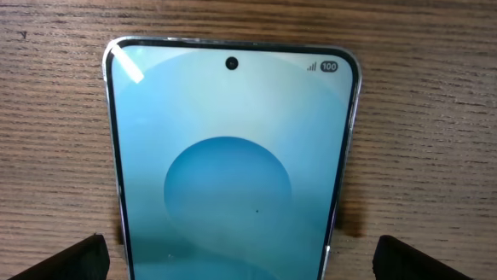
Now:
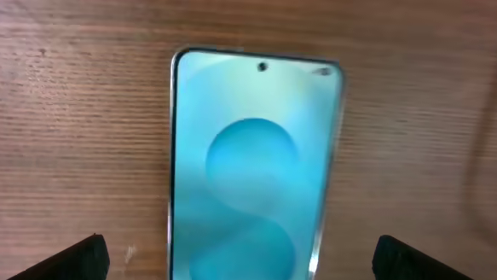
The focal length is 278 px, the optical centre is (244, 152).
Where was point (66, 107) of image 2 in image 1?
[58, 109]
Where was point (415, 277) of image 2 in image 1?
on the gripper
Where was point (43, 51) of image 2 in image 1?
[24, 34]
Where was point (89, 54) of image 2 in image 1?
[83, 37]
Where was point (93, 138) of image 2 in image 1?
[93, 148]
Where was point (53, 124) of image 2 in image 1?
[44, 129]
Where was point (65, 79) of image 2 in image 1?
[54, 72]
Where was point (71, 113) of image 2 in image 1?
[65, 115]
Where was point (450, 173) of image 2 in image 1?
out of view
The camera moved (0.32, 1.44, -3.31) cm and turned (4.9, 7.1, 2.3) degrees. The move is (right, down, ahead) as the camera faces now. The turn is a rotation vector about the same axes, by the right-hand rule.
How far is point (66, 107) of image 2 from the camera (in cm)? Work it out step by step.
Match in image 1: (58, 109)
Lens distortion: small
With the camera's turn undone = (58, 109) rotated by (-4.9, -7.1, -2.3) degrees = (4, 139)
Parallax in x = 4 − 66 = -62 px
Pixels from centre = 4 − 244 = -240 px
Depth = (focal length × move right − pixels from centre × move ahead) / parallax = (278 × 0.32 − (-240) × (-3.31)) / (-62) = (88.96 − 794.4) / (-62) = -705.44 / (-62) = 11.4 cm
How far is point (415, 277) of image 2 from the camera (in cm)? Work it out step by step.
Match in image 1: it moves with the camera, so can't triangulate
Depth ≈ 7.4 cm
